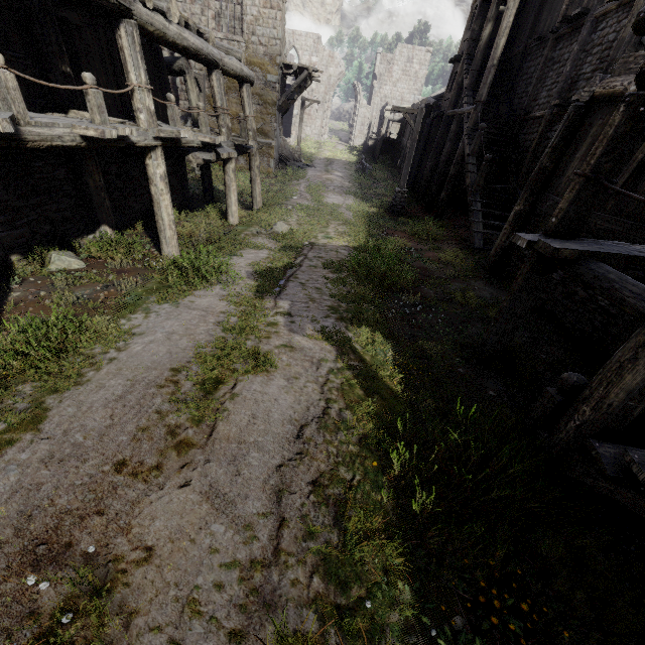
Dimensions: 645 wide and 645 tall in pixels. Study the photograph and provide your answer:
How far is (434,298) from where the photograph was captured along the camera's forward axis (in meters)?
8.02

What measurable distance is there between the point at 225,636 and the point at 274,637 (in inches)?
13.1

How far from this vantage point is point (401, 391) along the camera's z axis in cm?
462

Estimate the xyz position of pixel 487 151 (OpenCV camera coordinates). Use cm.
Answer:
(893, -925, 1747)

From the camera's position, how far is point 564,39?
12.7 m

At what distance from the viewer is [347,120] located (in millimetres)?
74188

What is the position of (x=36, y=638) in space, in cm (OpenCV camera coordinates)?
(-181, 200, 204)

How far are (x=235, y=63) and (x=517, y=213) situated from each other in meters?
10.1

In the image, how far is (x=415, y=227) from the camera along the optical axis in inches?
567

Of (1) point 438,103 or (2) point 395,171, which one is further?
(2) point 395,171

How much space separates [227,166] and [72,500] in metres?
10.9

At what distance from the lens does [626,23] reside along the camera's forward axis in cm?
955

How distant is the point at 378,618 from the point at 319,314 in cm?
454

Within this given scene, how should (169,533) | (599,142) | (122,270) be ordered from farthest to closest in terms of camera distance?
1. (122,270)
2. (599,142)
3. (169,533)

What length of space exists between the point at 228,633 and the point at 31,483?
2116 mm

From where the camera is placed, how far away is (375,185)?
951 inches

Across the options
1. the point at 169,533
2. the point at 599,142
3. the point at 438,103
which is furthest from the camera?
the point at 438,103

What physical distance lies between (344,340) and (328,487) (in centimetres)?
272

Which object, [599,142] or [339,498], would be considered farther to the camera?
[599,142]

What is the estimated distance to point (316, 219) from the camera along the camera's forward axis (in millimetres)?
13273

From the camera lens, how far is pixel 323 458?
3.41 m

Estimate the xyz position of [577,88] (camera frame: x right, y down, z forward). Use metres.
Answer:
(8.98, -8.24, 11.34)

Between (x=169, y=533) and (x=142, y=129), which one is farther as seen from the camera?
(x=142, y=129)
